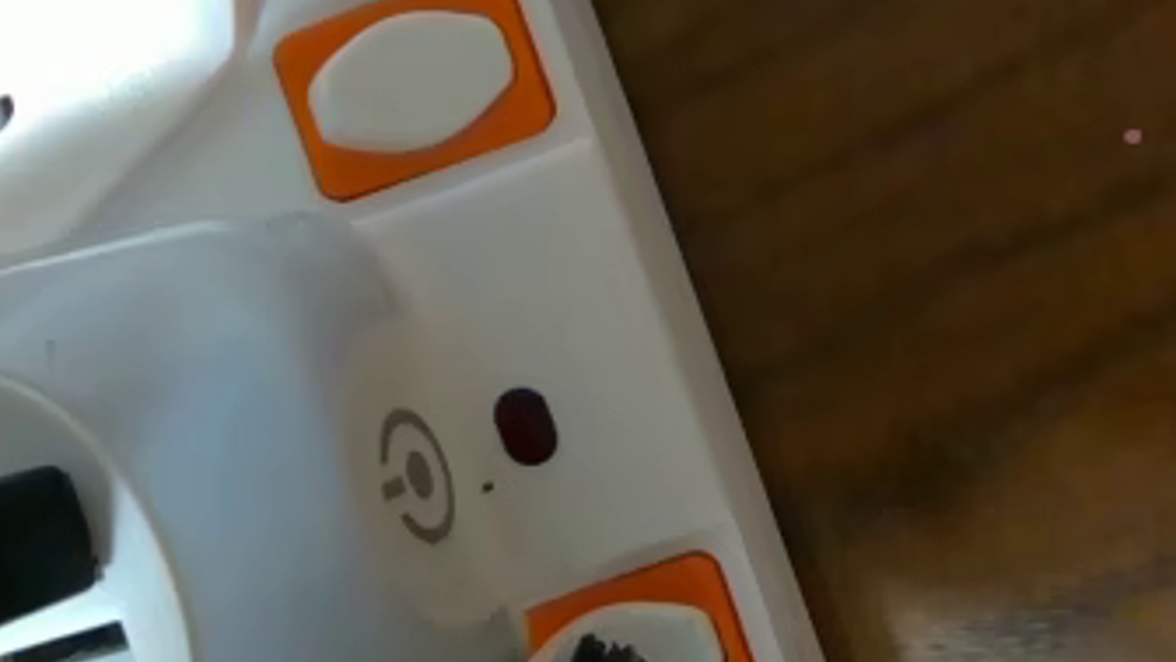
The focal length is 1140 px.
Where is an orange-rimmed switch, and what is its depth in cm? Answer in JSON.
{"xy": [411, 75], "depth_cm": 9.8}
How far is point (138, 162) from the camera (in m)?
0.104
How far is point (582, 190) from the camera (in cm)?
9.9
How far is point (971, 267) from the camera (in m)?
0.106
